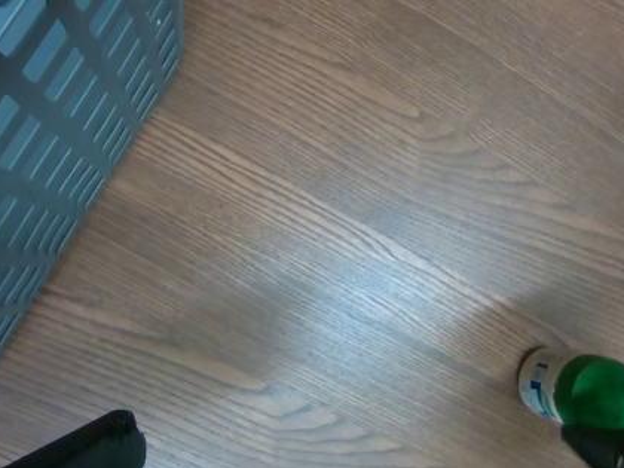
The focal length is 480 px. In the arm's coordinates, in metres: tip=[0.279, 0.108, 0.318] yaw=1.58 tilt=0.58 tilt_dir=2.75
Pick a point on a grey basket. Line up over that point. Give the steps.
Grey basket: at (26, 109)
Going straight down, the gripper lands at: (277, 333)
Error right in the picture ≈ -0.117 m
Error up in the picture ≈ 0.105 m
Picture right, in the arm's axes = (cos(yaw), sin(yaw)) = (cos(1.58), sin(1.58)) = (-0.009, 1.000)
Picture up, in the arm's axes = (-sin(yaw), cos(yaw)) = (-1.000, -0.009)
Move = error right × picture right + error up × picture up = -0.117 × (-0.009, 1.000) + 0.105 × (-1.000, -0.009) = (-0.104, -0.118) m
New position = tip + move = (0.279, 0.108) + (-0.104, -0.118) = (0.175, -0.010) m
Length of the move = √((-0.104)² + (-0.118)²) = 0.157 m
Lined up before the move (within 0.02 m)? 0.157 ≥ 0.02, so no
